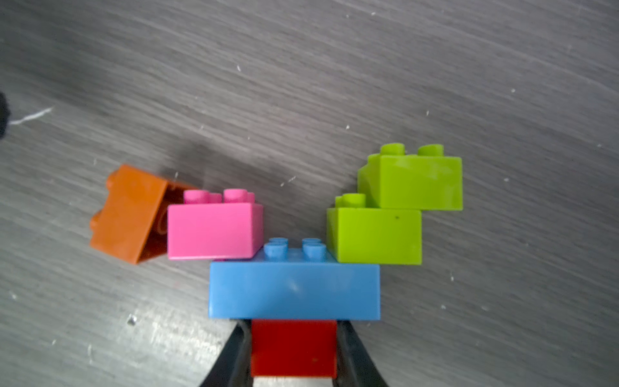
is the surface at (179, 56) closer than 0.23 meters to the camera
Reply YES or NO.
YES

How far back from the lens is the surface at (250, 66) (m)?
0.117

What is the true 3D distance from the surface at (104, 322) to the surface at (250, 66) (m)?
0.143

Camera distance of the surface at (517, 133) (m)?
0.114

In this image, is the surface at (514, 368) over 0.19 meters away from the camera? Reply YES or NO.
NO

What's the distance from my viewpoint to the surface at (104, 322) (m)?
0.108

